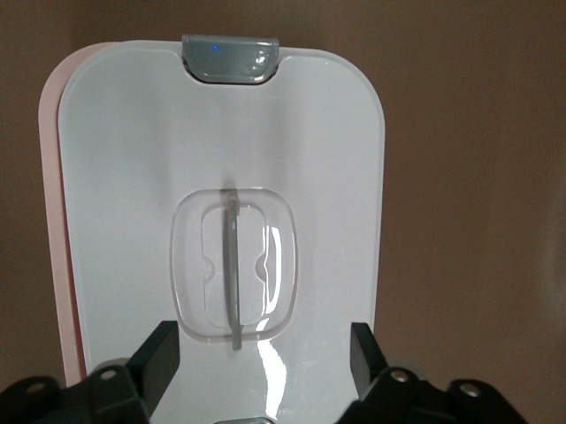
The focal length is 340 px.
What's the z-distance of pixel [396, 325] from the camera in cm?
Approximately 45.9 cm
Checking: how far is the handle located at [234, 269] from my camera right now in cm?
Approximately 26.0 cm
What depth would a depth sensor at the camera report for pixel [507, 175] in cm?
Approximately 43.9 cm
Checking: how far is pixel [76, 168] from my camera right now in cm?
Approximately 23.3 cm
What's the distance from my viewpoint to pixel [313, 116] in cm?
Approximately 24.2 cm
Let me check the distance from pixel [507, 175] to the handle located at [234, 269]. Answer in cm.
Approximately 38.2 cm
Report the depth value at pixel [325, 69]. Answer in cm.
Approximately 23.8 cm
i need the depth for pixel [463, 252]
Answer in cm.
Approximately 45.1 cm
